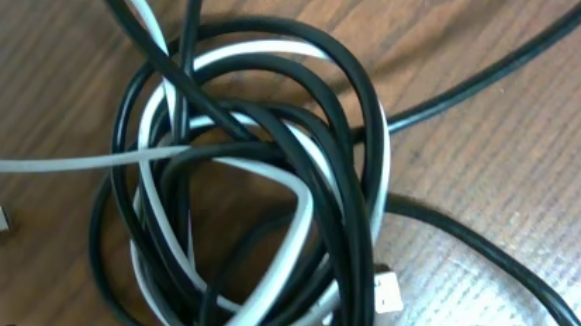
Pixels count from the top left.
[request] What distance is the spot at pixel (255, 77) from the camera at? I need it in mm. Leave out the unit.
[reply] 156
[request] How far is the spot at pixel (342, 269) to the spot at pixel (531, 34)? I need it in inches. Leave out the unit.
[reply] 4.0
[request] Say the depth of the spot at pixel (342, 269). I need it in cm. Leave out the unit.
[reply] 11.3
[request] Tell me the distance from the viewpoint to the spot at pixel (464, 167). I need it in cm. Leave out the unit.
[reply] 15.1
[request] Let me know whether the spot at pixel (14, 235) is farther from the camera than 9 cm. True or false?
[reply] True.
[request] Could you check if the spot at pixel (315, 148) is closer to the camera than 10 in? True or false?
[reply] True.
